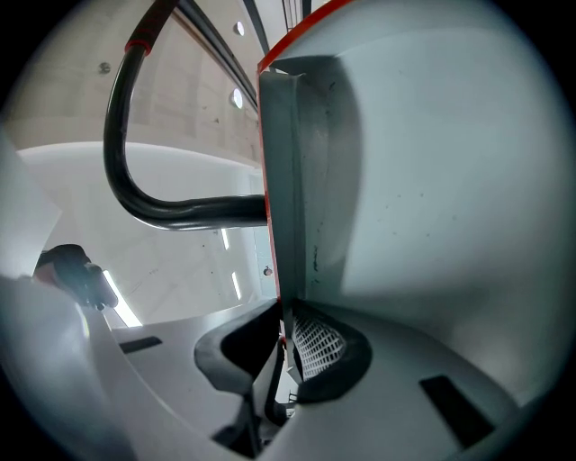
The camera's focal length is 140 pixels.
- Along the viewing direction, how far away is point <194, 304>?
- around 3.35 m
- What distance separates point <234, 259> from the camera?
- around 5.32 m
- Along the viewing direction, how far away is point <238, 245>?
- around 5.24 m
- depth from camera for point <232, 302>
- around 5.40 m
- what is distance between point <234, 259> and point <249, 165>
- around 3.66 m
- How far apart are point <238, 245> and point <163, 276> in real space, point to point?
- around 2.98 m
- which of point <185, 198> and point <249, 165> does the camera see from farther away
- point <249, 165>
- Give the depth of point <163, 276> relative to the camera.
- around 2.48 m
